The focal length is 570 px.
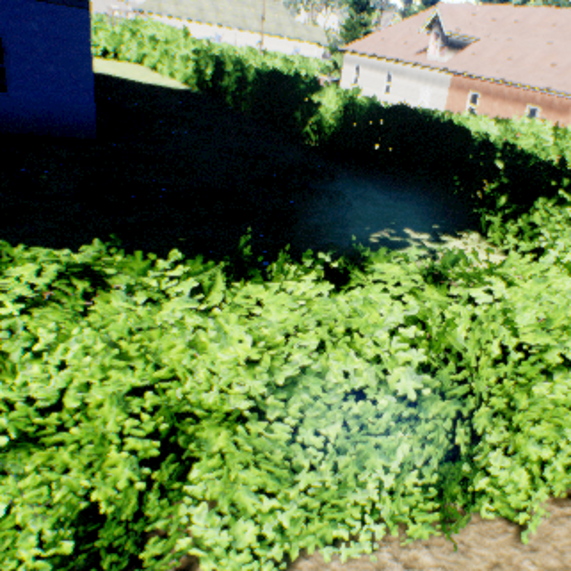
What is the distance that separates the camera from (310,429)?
389 cm

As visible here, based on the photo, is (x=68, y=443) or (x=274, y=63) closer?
(x=68, y=443)

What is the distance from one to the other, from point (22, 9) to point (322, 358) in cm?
1671

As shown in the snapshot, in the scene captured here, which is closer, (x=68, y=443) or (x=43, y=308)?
(x=68, y=443)

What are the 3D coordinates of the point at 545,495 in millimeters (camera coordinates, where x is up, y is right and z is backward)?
(-1979, 2449, -4948)

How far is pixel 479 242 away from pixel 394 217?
7.69 feet

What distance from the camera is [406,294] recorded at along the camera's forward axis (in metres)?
4.28

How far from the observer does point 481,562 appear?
457cm

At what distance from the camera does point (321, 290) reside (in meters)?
4.37

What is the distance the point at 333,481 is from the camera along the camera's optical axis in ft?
12.6

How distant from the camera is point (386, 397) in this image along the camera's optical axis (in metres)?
3.79

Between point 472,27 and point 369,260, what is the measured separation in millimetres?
35970

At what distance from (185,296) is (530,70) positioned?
3081 cm

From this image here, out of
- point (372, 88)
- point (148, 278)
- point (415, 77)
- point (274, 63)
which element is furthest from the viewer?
point (274, 63)

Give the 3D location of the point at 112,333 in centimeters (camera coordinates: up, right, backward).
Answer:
(-27, -90, -329)

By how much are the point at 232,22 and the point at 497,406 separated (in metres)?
74.7

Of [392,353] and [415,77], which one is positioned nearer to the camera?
[392,353]

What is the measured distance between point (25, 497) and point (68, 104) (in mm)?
16622

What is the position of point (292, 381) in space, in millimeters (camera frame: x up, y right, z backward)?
(-623, 72, -3675)

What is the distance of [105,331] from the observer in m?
3.26

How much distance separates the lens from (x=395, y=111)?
17.9m

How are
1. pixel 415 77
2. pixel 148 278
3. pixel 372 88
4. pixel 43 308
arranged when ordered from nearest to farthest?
pixel 43 308, pixel 148 278, pixel 415 77, pixel 372 88

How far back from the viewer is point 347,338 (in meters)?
3.72
